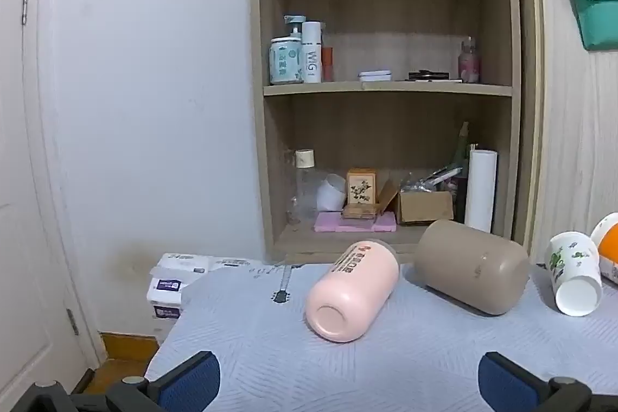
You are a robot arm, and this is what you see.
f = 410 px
> Is the pink cup at (346, 299) narrow enough to fit between fingers that open to 12cm? True or false?
True.
> Which side of the image would the pink cup at (346, 299) move toward on its way to the white printed paper cup at (573, 257), the left or the right?
Right.
